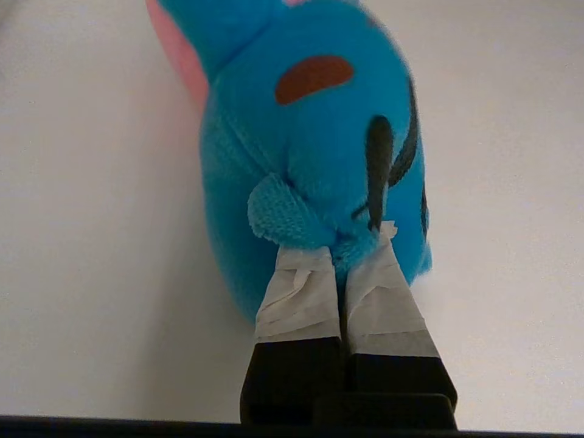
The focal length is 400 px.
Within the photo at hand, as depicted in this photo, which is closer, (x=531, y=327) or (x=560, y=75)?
(x=531, y=327)

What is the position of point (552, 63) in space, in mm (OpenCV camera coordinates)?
(174, -104, 261)

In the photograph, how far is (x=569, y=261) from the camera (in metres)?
0.20

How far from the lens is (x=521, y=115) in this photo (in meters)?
0.23

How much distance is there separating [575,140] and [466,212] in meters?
0.10

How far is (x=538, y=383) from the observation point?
0.17 metres

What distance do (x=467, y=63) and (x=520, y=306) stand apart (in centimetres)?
14.9

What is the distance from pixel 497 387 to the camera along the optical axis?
165 mm

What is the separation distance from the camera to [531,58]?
10.15 inches

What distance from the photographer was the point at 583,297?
19.2 cm

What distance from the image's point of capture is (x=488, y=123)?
0.737ft

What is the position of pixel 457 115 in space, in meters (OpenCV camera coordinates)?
(0.094, -0.059, 0.224)

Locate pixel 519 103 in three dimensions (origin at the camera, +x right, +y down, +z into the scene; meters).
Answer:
(0.138, -0.070, 0.237)

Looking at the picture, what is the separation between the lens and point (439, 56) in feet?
0.79

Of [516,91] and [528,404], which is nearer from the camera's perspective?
[528,404]

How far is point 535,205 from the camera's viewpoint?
0.683 ft

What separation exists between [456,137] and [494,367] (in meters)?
0.12

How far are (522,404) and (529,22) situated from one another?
0.830 feet

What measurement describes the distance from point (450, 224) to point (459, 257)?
0.02 metres

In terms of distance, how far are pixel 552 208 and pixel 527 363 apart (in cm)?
8.7
